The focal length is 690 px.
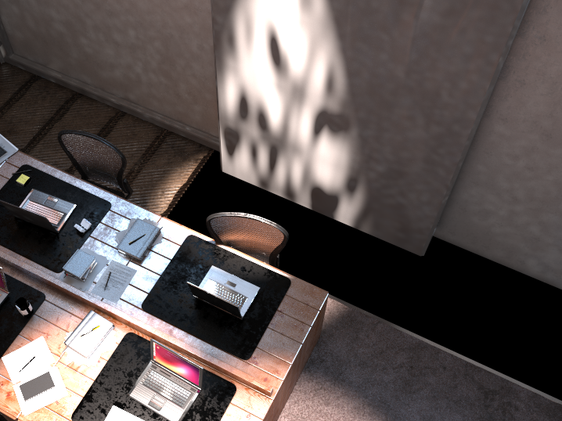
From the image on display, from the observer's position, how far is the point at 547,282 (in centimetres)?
581

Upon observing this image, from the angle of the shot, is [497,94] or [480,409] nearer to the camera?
[497,94]

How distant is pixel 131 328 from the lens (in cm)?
465

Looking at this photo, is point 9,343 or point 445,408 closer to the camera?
point 9,343

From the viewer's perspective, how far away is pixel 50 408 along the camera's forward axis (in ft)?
14.2

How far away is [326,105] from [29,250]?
2373mm

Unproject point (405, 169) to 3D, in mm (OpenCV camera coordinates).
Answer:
(886, -294, 5027)

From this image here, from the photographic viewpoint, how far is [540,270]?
573cm

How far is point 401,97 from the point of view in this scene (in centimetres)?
451

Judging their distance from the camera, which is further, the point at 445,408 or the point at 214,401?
the point at 445,408

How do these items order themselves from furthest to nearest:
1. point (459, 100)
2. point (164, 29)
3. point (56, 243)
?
point (164, 29), point (56, 243), point (459, 100)

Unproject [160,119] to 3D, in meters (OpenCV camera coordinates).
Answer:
(-1.14, -0.86, 6.52)

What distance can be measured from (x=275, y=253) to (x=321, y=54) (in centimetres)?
144

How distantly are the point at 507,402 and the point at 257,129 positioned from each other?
9.16ft

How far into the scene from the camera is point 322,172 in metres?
5.51

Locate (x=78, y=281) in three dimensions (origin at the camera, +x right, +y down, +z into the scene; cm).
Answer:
(-143, 50, 483)

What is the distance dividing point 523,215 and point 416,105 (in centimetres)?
145

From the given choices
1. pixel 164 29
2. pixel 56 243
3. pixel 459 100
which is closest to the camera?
pixel 459 100

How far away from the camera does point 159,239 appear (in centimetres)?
504

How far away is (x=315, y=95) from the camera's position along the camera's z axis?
4.86m

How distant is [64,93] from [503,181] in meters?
4.23

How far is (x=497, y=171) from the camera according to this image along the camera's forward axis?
5103mm

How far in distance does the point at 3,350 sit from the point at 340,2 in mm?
3101
